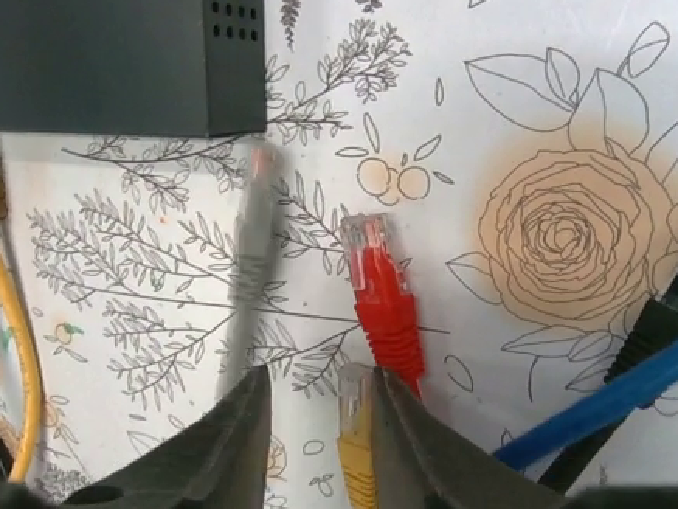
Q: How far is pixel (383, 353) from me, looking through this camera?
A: Roughly 15.3cm
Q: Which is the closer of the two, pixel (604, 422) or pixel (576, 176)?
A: Pixel (604, 422)
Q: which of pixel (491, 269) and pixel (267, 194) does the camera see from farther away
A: Pixel (267, 194)
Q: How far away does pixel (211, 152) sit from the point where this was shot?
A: Roughly 17.5cm
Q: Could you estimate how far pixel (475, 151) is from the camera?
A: Roughly 14.2cm
